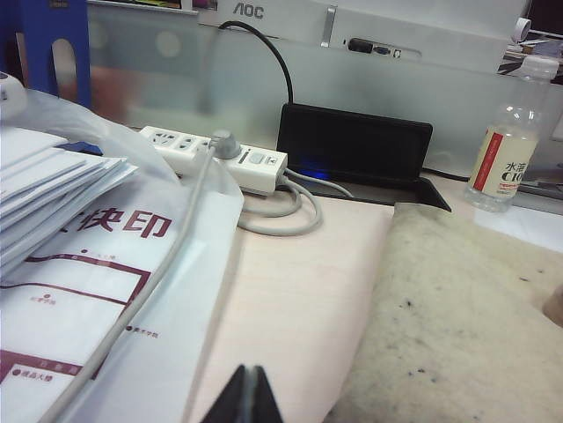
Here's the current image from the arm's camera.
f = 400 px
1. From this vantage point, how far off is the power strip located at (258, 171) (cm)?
Roughly 48.1 cm.
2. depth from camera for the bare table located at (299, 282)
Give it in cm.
Roughly 36.7 cm.
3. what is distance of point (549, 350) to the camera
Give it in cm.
Roughly 28.2 cm.
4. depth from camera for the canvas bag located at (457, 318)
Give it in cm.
Roughly 28.8 cm.
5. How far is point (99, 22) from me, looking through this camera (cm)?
Roughly 57.3 cm.
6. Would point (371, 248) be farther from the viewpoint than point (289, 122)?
No.
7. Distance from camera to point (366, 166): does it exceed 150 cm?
No.
